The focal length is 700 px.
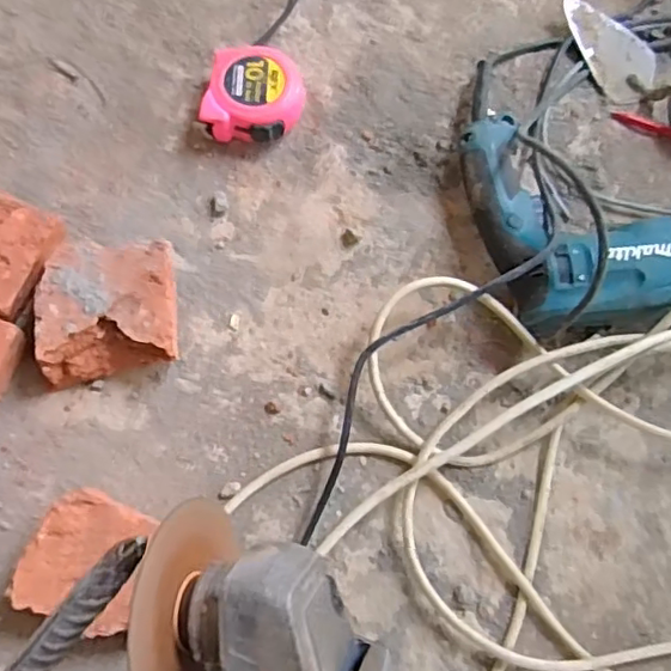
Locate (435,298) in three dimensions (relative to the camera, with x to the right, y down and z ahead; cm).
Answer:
(9.2, -3.4, 63.8)

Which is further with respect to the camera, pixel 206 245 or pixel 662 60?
pixel 662 60

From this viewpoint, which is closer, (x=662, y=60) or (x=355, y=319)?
(x=355, y=319)

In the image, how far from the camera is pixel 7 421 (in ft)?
1.892

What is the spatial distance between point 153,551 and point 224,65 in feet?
1.582

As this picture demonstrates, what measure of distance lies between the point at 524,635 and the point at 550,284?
292mm

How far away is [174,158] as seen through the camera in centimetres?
64.5

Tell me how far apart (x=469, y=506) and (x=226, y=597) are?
1.195 ft

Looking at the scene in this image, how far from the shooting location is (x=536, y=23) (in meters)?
0.708

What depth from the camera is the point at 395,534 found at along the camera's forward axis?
58.2 centimetres

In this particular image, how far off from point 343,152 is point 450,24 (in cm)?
18.1

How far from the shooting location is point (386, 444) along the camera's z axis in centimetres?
60.6

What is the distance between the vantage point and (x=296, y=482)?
588mm

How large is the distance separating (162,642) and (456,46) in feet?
2.022

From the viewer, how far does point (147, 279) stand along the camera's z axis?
0.566 m

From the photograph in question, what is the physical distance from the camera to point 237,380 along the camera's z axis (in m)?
0.611

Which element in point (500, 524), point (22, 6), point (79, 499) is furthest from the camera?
point (22, 6)

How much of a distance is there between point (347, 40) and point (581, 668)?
0.598 metres

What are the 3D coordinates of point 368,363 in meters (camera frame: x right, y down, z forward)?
(0.028, 0.023, 0.592)

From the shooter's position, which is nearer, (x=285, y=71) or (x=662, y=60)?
(x=285, y=71)

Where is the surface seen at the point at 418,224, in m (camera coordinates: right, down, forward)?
(0.077, -0.104, 0.656)

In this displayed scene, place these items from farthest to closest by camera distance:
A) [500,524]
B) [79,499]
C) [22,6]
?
1. [22,6]
2. [500,524]
3. [79,499]

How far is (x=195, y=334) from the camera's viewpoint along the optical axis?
61.3cm
